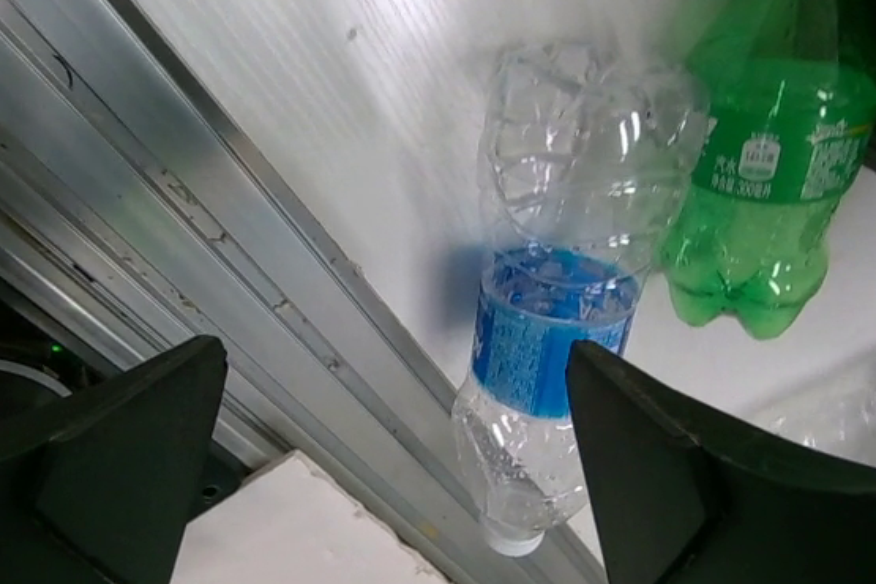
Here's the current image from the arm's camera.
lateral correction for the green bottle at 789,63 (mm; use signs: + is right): 121
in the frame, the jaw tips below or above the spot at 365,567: above
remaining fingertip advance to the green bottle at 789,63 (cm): 9.2
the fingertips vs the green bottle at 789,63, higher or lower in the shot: lower
